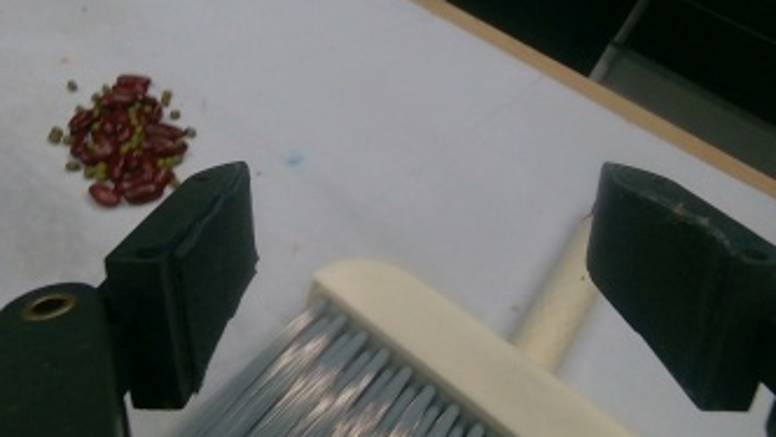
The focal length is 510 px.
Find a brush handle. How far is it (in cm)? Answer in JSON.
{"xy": [557, 311], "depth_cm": 23.4}
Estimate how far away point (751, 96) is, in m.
1.420
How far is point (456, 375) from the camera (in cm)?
17.9
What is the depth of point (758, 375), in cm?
6.8
